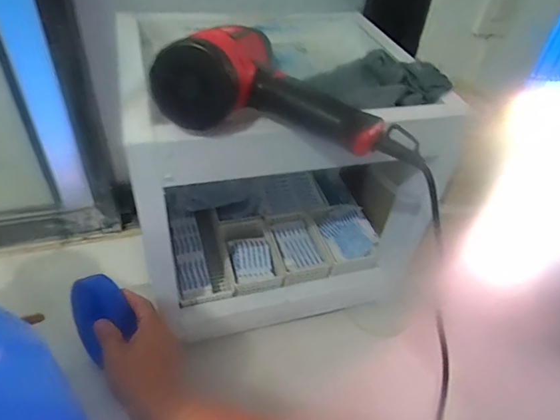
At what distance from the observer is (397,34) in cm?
66.8

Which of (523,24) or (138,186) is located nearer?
(138,186)

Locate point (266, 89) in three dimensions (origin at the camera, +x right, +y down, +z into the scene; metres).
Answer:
(-0.012, -0.105, 0.364)

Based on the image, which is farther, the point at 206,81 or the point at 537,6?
the point at 537,6

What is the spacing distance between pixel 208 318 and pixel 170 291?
0.104 meters

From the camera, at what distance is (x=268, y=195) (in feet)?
2.358

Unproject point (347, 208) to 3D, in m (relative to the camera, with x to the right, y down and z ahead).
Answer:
(0.113, -0.003, 0.700)

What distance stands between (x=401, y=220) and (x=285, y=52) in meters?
0.282

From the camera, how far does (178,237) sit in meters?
0.631

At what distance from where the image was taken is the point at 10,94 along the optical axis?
56.0 cm

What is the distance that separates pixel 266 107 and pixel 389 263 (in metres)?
0.356

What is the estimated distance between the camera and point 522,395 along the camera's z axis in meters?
0.636

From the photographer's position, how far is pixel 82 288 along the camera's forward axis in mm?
536

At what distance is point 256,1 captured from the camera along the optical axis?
61.1 cm

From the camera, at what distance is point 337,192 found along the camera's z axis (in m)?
0.772

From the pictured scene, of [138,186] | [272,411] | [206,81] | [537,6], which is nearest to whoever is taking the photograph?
[206,81]

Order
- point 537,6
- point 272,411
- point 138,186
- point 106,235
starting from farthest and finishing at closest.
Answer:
1. point 106,235
2. point 537,6
3. point 272,411
4. point 138,186

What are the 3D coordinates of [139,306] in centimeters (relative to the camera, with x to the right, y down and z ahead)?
(-16.5, 11.3, 49.1)

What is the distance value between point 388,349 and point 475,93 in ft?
1.562

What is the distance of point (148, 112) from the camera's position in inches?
14.84

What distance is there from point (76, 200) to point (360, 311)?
49.2 centimetres

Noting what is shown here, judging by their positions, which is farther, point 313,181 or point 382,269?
point 313,181

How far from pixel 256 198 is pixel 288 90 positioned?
0.361 m
